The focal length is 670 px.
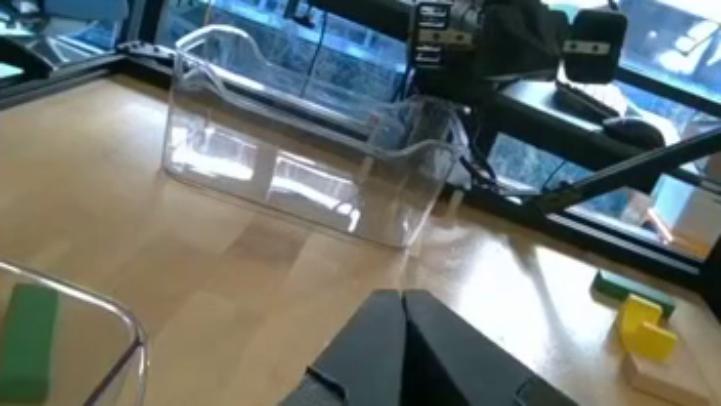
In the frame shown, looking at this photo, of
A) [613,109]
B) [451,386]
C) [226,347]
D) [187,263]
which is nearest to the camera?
[451,386]

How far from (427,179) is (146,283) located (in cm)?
25.7

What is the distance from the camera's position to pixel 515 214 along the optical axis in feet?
2.498

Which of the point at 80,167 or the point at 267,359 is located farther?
the point at 80,167

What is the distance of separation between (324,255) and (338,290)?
47mm

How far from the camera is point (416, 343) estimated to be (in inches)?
3.33

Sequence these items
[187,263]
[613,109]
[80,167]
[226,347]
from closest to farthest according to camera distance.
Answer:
[226,347] → [187,263] → [80,167] → [613,109]

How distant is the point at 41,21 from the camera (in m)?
2.848

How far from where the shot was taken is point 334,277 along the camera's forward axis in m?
0.512

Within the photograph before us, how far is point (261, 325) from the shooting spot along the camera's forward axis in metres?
0.424

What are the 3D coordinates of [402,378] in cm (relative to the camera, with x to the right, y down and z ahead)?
(0.5, 2.0, 7.7)

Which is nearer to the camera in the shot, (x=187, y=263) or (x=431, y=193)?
(x=187, y=263)

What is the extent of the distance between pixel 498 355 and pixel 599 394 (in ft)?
1.503

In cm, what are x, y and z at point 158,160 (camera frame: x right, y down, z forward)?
(-18.2, -3.8, 58.9)

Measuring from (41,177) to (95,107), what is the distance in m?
0.174

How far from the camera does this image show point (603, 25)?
1.944 ft

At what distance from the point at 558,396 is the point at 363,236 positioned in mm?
521

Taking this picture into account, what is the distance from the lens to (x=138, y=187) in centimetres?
53.1

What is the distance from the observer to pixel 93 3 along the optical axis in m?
2.763

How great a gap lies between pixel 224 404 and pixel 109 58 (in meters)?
0.530

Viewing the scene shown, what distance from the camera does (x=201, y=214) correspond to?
1.736 feet

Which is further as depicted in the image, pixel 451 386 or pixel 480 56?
pixel 480 56

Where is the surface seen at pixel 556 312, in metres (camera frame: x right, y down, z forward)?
(0.172, 0.097, 0.591)
